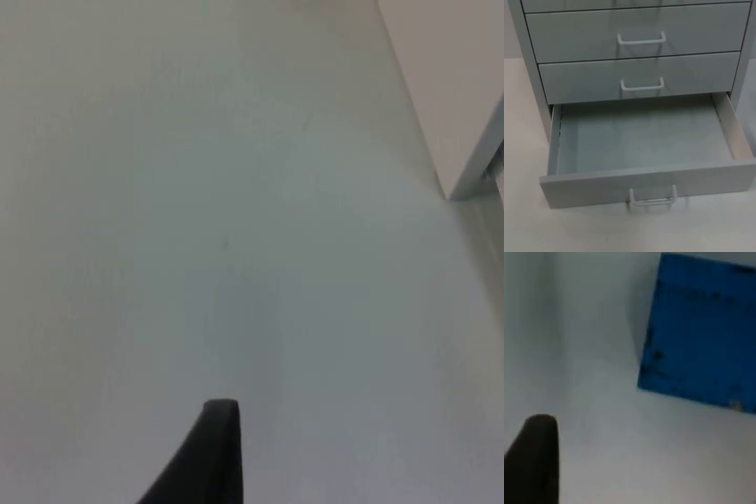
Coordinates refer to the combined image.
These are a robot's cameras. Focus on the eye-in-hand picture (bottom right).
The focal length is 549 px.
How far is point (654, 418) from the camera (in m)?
0.25
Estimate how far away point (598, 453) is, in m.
0.25
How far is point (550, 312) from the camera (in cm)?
25.6
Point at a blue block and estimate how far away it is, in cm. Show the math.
Pixel: (720, 335)
Opposite edges: (707, 403), (733, 264)
Size in pixels = √((733 − 707)² + (403 − 264)²) = 141 px
True size ≈ 5.1 cm
Depth = focal length × true size / size in pixels = 549 × 5.1 / 141 = 19.9 cm
